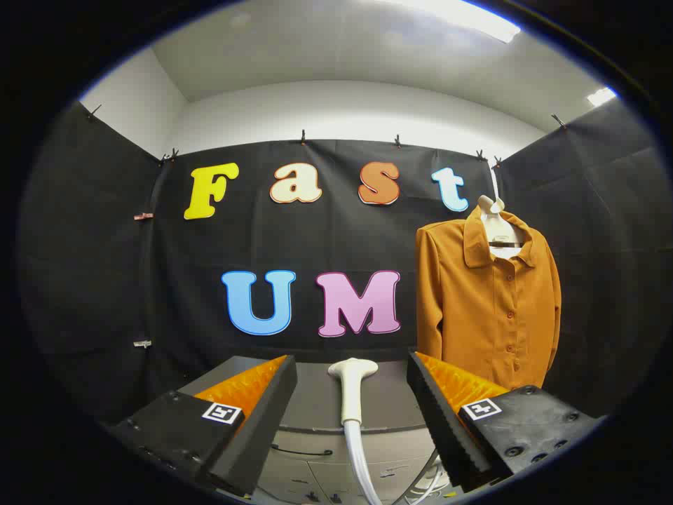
(1) From where this photo was taken, how far away is the spot at pixel [478, 135], in mm? Just the number.
Solution: 1199
(2) How far from the camera would you say the shirt at [490, 301] is, in mm? Just the number.
Solution: 409
(3) distance from camera to the grey counter at [318, 400], in mm? Just the number.
Solution: 376
(4) If I'm looking through this camera, how far away is the spot at pixel [173, 351], in mm? Just the number.
Solution: 840
(5) The spot at pixel [373, 292] and the spot at pixel [307, 371]: which of them is farther from the lens?
Solution: spot at pixel [373, 292]
(6) Camera-to-spot at pixel [343, 146] range, in mm? Just the number.
Solution: 1077
(7) What distance separates the spot at pixel [306, 196] from the camera, in mm? Just the number.
Solution: 1017
